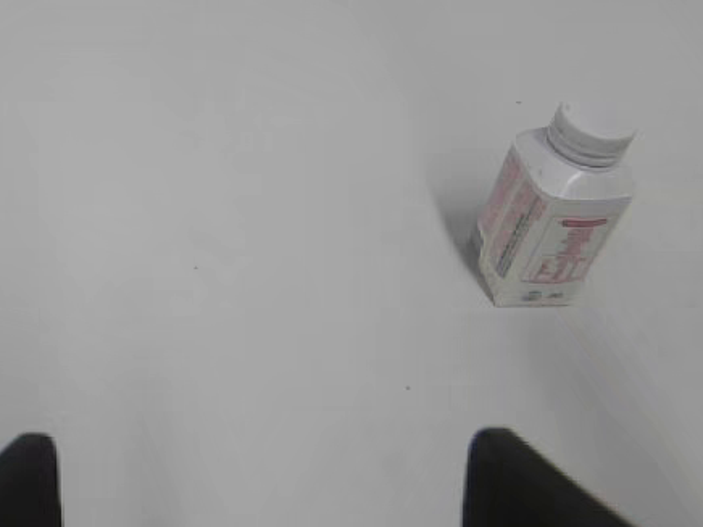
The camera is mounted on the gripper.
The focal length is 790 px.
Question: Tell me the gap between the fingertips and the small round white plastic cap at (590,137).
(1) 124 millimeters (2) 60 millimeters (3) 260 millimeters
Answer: 3

